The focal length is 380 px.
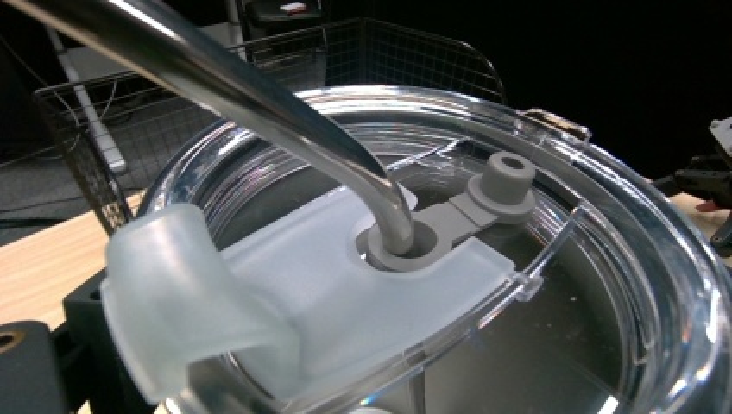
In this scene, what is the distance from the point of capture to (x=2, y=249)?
36.5 centimetres

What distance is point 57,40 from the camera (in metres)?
1.476

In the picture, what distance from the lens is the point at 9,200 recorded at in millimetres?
1383

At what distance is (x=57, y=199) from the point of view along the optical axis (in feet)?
4.593

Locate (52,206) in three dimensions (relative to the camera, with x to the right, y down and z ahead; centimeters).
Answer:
(-115.2, -0.4, 136.5)

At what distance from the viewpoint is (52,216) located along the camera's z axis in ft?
4.338

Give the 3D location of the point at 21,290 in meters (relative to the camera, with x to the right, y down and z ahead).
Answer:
(-0.304, 0.073, 0.328)

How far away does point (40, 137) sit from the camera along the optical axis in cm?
143.9

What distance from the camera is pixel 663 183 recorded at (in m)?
0.420

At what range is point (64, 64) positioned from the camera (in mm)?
1502

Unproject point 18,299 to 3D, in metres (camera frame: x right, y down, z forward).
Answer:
(-0.300, 0.079, 0.320)

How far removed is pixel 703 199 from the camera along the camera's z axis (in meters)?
0.404
